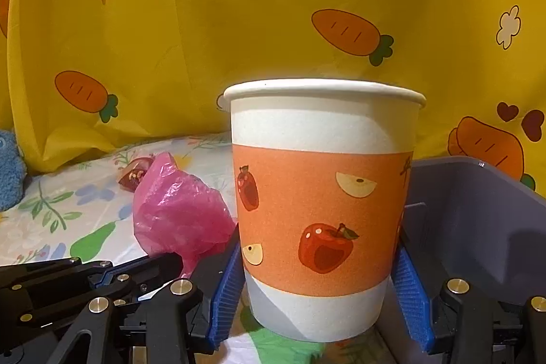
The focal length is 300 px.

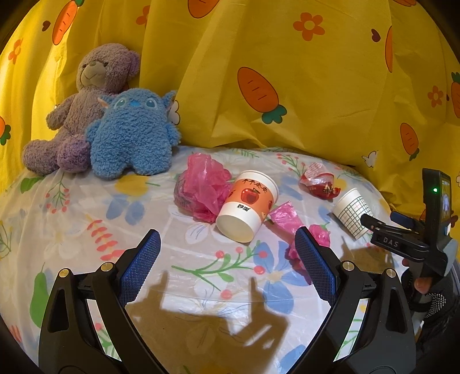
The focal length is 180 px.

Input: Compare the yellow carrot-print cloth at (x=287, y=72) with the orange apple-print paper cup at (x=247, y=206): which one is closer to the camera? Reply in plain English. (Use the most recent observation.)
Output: the orange apple-print paper cup
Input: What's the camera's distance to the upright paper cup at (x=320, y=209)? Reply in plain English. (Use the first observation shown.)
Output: Approximately 0.077 meters.
